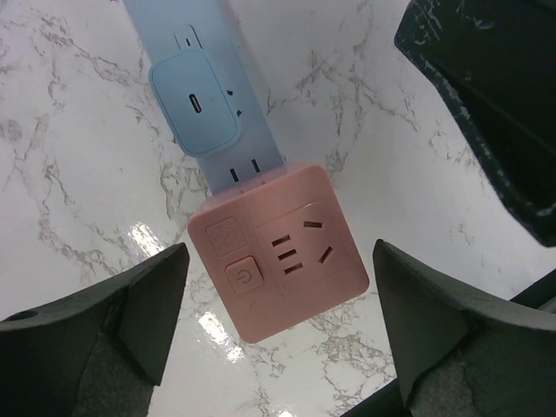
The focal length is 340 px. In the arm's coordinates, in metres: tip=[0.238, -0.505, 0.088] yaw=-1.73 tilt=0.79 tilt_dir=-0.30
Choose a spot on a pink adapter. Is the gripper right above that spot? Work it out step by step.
Pink adapter: at (278, 261)
Where the gripper would land: (279, 252)
Gap right in the picture ~ -0.002 m
Gap up in the picture ~ 0.000 m
Picture right, in the arm's axes = (cos(yaw), sin(yaw)) = (cos(-1.73), sin(-1.73)) = (-0.159, -0.987)
Picture up, in the arm's axes = (-sin(yaw), cos(yaw)) = (0.987, -0.159)
Move = gap right * picture right + gap up * picture up = -0.002 * (-0.159, -0.987) + 0.000 * (0.987, -0.159) = (0.000, 0.002) m
Target = tip + move = (0.238, -0.505) + (0.000, 0.002) = (0.238, -0.503) m
Length of the move = sqrt(0.000**2 + 0.002**2) = 0.002 m
Lined up (within 0.02 m)? 0.002 < 0.02, so yes
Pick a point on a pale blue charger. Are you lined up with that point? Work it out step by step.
Pale blue charger: at (195, 102)
Where the gripper would land: (279, 252)
Gap right in the picture ~ -0.033 m
Gap up in the picture ~ 0.063 m
Picture right, in the arm's axes = (cos(yaw), sin(yaw)) = (cos(-1.73), sin(-1.73)) = (-0.159, -0.987)
Picture up, in the arm's axes = (-sin(yaw), cos(yaw)) = (0.987, -0.159)
Move = gap right * picture right + gap up * picture up = -0.033 * (-0.159, -0.987) + 0.063 * (0.987, -0.159) = (0.067, 0.023) m
Target = tip + move = (0.238, -0.505) + (0.067, 0.023) = (0.305, -0.482) m
Length of the move = sqrt(0.067**2 + 0.023**2) = 0.071 m
Lined up (within 0.02 m)? 0.071 >= 0.02, so no
